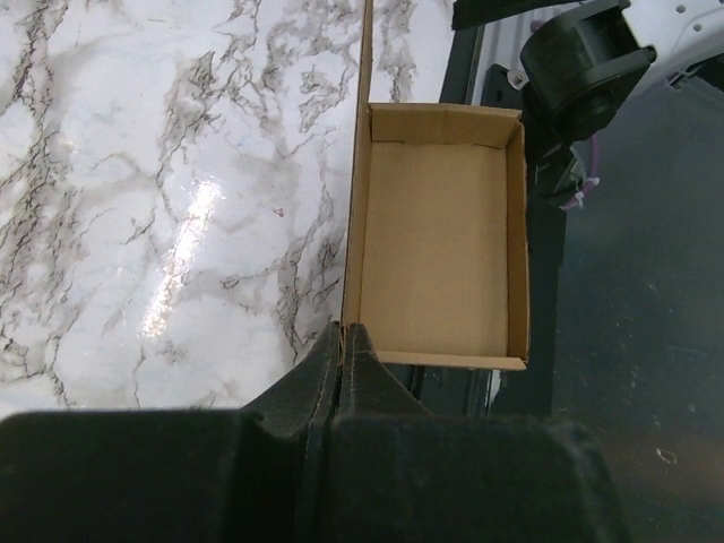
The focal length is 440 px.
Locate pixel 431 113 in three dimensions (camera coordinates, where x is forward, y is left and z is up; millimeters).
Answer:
(236, -36, 87)

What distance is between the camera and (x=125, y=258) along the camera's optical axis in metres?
0.295

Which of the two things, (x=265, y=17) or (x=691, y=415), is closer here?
(x=265, y=17)

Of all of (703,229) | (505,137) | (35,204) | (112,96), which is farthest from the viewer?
(703,229)

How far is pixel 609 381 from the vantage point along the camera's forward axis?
1.343 ft

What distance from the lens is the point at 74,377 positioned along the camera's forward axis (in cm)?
26.4

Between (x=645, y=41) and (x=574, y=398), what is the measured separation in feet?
0.947

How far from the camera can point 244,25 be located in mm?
390

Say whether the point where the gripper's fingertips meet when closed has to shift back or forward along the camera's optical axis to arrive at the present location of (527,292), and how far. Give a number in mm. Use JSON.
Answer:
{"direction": "forward", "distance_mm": 69}

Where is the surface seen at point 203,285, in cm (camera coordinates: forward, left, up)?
(30.8, 11.3, -0.6)

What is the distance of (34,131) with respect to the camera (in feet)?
0.983

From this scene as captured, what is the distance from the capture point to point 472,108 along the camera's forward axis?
0.234 m

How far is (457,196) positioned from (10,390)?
27.7 centimetres

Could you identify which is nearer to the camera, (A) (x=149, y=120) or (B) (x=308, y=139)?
(A) (x=149, y=120)

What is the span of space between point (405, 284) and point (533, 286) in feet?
0.733

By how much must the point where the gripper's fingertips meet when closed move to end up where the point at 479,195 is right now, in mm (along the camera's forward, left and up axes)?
(94, -69, 64)

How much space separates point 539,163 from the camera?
42.6 centimetres

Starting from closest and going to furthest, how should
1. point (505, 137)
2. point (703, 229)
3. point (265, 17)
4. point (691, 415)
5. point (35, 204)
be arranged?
point (505, 137)
point (35, 204)
point (265, 17)
point (691, 415)
point (703, 229)

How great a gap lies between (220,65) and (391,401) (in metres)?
0.372

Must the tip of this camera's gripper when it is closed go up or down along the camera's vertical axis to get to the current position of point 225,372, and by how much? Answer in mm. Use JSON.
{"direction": "down", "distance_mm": 45}

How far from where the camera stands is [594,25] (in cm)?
32.5

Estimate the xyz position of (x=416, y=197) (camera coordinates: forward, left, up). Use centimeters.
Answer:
(24.4, -2.9, 4.4)

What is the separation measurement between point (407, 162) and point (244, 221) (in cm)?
14.4

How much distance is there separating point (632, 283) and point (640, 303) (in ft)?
0.073

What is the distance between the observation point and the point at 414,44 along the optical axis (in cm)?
46.0

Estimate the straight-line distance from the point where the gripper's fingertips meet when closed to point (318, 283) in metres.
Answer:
0.193
